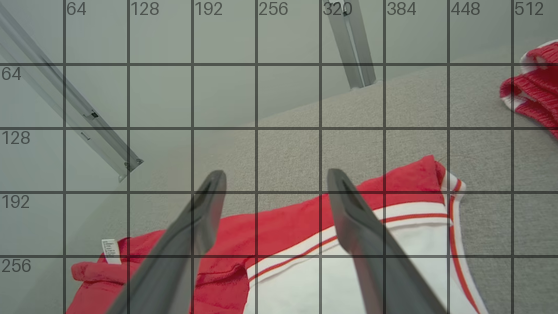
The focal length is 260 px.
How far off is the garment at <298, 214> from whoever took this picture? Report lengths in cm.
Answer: 24.3 cm
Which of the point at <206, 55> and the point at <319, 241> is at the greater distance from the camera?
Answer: the point at <206, 55>
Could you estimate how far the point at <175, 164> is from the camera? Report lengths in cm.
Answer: 53.3 cm
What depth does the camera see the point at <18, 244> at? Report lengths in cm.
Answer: 66.8 cm
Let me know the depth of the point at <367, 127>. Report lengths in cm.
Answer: 34.4 cm
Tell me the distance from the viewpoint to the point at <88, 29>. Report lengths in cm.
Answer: 80.4 cm
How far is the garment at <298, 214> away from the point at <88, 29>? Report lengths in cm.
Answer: 98.5 cm
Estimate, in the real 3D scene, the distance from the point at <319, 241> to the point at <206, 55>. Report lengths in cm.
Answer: 73.0 cm
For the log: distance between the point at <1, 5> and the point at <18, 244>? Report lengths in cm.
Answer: 84.1 cm
